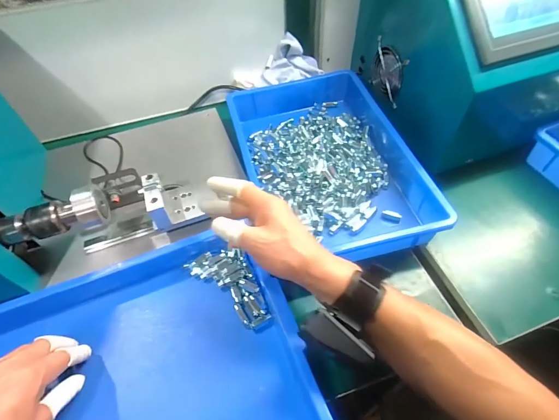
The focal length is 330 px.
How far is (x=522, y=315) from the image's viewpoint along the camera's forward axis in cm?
40.5

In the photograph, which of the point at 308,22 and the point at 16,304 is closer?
the point at 16,304

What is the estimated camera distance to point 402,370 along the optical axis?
0.32 m

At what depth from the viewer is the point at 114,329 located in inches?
16.36

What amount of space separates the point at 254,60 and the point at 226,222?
0.41 meters

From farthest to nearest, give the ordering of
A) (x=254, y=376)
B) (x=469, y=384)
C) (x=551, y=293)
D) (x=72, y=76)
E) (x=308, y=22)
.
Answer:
(x=308, y=22) → (x=72, y=76) → (x=551, y=293) → (x=254, y=376) → (x=469, y=384)

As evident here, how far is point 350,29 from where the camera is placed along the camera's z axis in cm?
62.1

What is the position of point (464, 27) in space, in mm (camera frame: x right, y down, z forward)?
(227, -225, 412)

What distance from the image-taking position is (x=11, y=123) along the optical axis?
528mm

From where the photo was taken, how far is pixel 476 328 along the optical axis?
1.353 ft

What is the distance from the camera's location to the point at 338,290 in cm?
31.6

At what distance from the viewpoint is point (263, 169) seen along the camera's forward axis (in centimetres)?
53.4

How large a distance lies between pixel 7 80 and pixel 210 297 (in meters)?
0.47

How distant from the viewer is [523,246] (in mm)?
478

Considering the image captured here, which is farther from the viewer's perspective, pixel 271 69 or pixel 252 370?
pixel 271 69

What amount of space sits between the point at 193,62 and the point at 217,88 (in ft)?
0.21

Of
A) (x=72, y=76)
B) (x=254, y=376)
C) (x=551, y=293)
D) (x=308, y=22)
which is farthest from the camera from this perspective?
(x=308, y=22)

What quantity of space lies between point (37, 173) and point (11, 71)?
0.17 m

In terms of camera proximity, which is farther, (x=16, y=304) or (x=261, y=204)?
(x=16, y=304)

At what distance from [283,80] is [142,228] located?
378mm

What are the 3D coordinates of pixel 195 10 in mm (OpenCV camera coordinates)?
(-139, -331, 551)

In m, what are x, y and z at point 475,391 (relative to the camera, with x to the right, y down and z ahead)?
(0.163, 0.150, 0.278)

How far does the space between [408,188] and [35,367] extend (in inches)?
19.58
